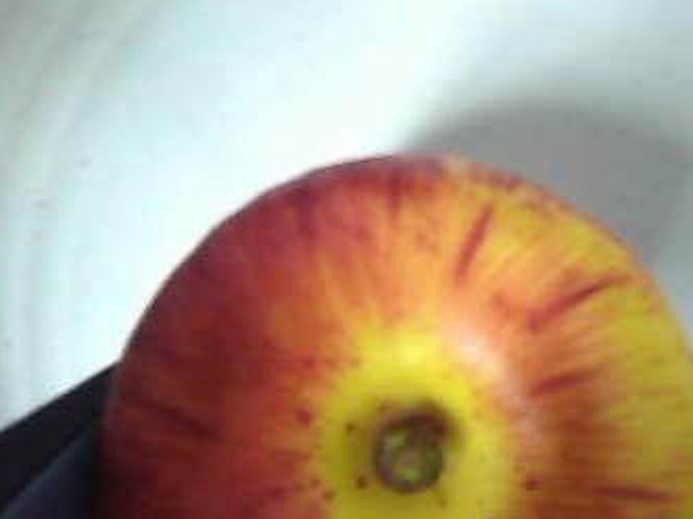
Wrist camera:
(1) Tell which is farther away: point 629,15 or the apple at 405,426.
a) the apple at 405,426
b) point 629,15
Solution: b) point 629,15
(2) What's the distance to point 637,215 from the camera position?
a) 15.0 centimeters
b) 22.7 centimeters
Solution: a) 15.0 centimeters
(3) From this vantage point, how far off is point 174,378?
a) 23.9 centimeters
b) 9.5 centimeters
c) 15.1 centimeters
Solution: b) 9.5 centimeters
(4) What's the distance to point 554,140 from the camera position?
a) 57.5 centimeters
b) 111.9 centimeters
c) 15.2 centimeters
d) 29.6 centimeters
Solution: c) 15.2 centimeters
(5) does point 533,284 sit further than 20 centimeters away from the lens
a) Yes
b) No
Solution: b) No
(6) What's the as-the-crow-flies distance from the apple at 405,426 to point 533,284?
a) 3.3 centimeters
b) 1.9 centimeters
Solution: b) 1.9 centimeters
